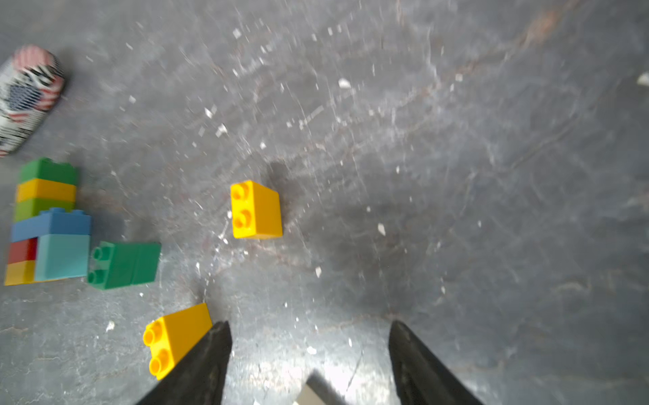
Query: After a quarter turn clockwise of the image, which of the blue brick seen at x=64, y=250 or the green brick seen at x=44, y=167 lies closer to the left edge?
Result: The blue brick
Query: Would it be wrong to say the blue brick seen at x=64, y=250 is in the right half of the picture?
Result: Yes
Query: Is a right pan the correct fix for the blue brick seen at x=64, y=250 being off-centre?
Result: No
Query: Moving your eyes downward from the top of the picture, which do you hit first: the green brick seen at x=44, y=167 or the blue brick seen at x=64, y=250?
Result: The green brick
